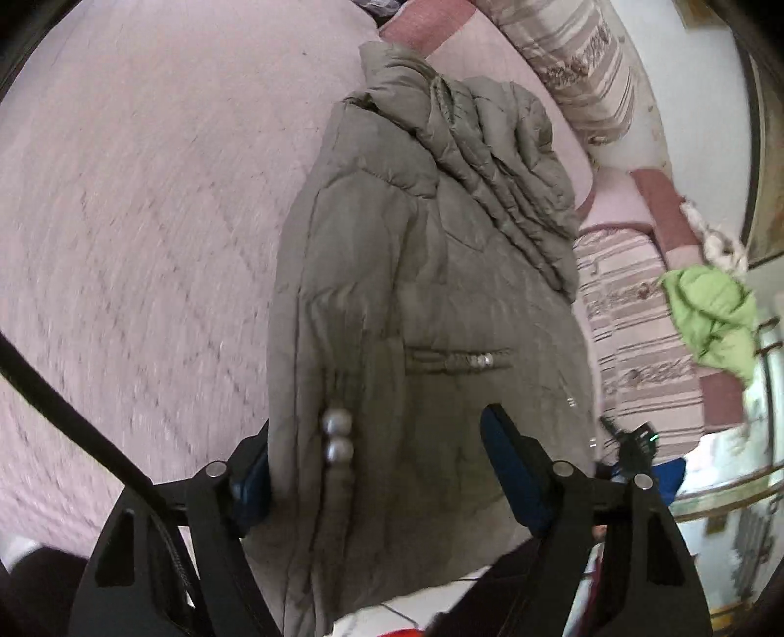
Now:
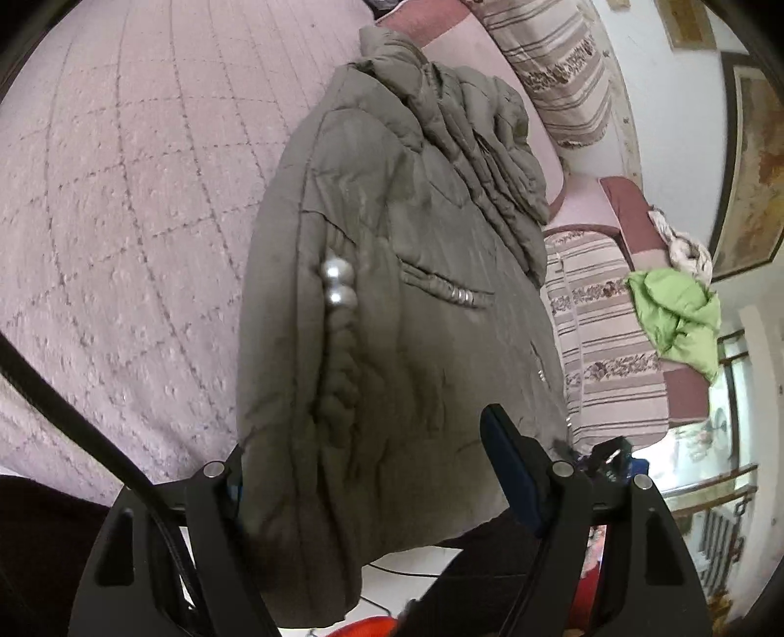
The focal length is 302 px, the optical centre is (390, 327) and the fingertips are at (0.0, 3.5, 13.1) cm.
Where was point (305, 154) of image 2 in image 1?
[297, 269]
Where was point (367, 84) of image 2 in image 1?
[366, 130]
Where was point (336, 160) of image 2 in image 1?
[330, 276]
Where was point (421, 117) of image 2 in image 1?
[433, 150]
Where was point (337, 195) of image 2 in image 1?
[335, 318]
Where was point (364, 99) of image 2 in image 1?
[362, 157]
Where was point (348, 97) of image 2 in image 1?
[344, 157]
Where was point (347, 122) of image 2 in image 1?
[343, 203]
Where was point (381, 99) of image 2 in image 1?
[383, 147]
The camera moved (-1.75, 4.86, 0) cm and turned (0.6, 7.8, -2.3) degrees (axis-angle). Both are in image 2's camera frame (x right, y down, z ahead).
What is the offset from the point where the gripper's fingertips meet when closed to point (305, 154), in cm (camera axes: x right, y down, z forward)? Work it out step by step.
Match in image 1: (297, 269)
Lens distortion: too large to triangulate
Depth ≈ 11.2 cm
Right of the camera ≈ -3.7 cm
Down from the camera ≈ -7.6 cm
Offset = (right, down, depth) − fingertips = (-3.7, -7.6, 11.2) − (0.0, 3.5, 13.1) = (-3.7, -11.1, -1.9) cm
Would the fingertips close on that exact spot? no
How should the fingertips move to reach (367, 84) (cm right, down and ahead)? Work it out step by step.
Match in image 1: (366, 130)
Lens distortion: too large to triangulate
Depth ≈ 17.0 cm
Right of the camera ≈ -1.7 cm
Down from the camera ≈ -18.1 cm
Offset = (right, down, depth) − fingertips = (-1.7, -18.1, 17.0) − (0.0, 3.5, 13.1) = (-1.7, -21.6, 3.9) cm
Would the fingertips close on that exact spot? no
